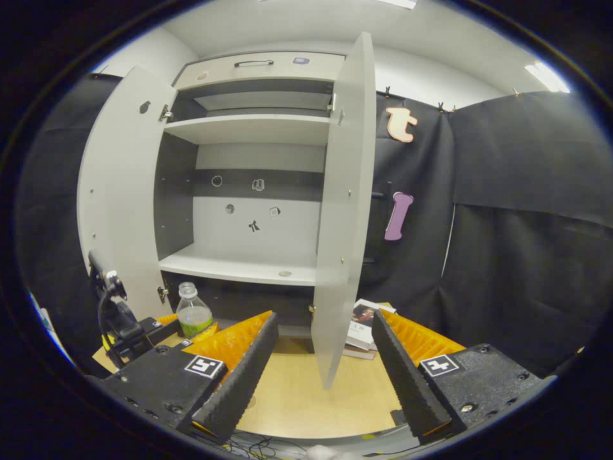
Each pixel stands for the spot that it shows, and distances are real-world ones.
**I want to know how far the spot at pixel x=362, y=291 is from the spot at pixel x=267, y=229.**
About 69.0 centimeters

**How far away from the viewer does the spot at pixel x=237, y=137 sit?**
About 58.3 centimeters

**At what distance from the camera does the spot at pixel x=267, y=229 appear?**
About 73.8 centimeters

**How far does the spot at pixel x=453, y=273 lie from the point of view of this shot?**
About 91.9 centimeters

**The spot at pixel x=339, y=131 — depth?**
About 33.8 centimeters

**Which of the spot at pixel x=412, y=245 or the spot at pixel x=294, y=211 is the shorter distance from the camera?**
The spot at pixel x=294, y=211

